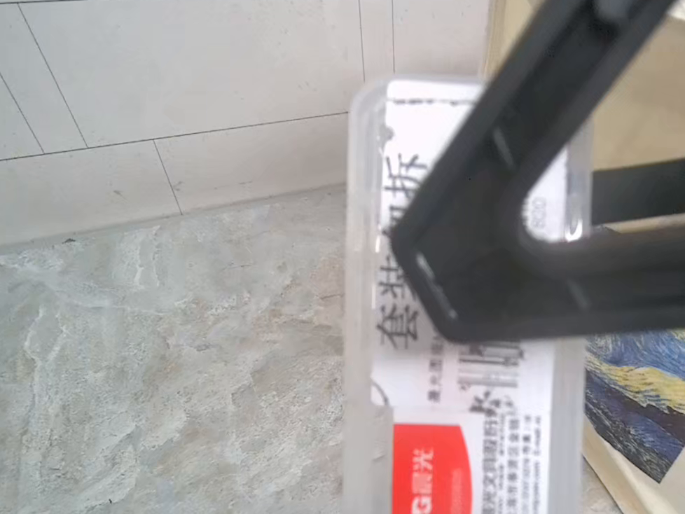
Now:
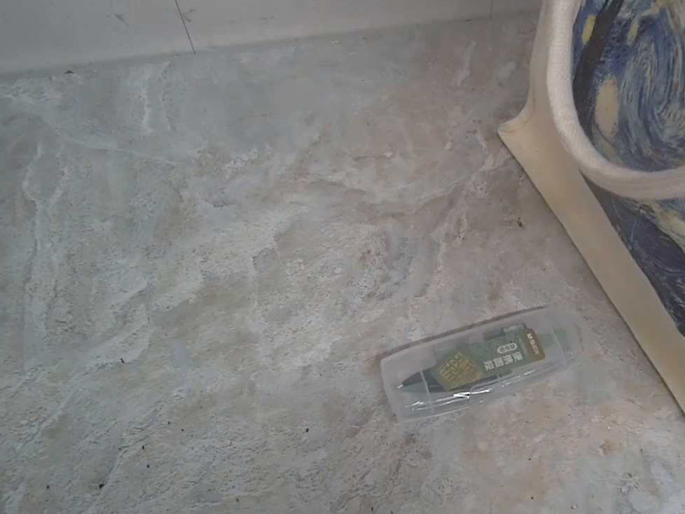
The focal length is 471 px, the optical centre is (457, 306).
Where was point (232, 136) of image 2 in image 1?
[214, 286]
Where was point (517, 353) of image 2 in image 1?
hidden
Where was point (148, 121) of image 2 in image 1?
[140, 279]
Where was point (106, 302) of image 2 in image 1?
[96, 447]
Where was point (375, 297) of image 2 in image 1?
[341, 422]
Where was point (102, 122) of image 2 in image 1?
[98, 282]
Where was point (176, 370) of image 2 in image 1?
[159, 506]
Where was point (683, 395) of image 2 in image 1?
[614, 488]
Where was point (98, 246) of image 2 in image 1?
[91, 395]
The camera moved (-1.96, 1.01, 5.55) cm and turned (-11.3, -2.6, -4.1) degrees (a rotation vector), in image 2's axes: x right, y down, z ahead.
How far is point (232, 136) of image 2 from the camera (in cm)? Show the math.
Match in image 1: (214, 286)
Lens distortion: small, but non-square pixels can throw off triangulation
Depth ~ 39.3 cm
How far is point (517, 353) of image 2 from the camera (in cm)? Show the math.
Match in image 1: hidden, so can't triangulate
Depth ~ 29.2 cm
